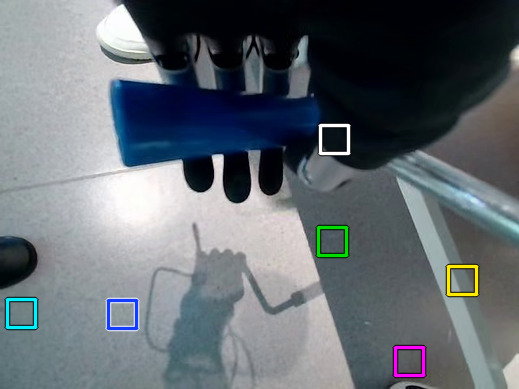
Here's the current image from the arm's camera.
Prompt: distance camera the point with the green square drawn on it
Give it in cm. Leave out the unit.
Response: 50.3

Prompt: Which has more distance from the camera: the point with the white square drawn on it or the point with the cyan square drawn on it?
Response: point with the cyan square drawn on it

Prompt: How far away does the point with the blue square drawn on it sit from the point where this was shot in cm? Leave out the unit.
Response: 37.1

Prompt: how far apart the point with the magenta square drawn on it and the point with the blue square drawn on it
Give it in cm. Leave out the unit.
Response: 51.2

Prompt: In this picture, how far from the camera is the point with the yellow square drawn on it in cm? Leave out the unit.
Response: 36.1

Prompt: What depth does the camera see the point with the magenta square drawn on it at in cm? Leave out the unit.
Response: 48.1

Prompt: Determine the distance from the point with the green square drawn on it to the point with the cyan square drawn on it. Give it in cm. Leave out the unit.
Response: 49.3

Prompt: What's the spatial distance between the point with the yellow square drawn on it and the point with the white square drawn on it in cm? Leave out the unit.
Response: 40.1

